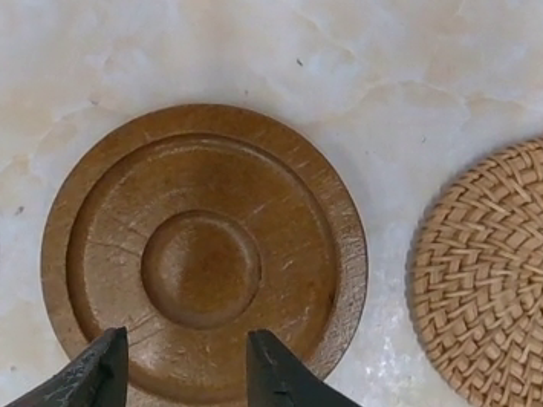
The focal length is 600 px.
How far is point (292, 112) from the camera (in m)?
0.204
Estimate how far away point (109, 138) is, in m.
0.198
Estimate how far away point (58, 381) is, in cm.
10.6
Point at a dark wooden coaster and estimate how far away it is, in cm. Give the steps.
Pixel: (202, 257)
Edges: (64, 345), (340, 180)
Size in the image = √((340 − 64)² + (345 − 180)²) = 322 px
Physical size ≈ 10.8 cm
Depth = focal length × physical size / size in the image = 600 × 10.8 / 322 = 20.1 cm
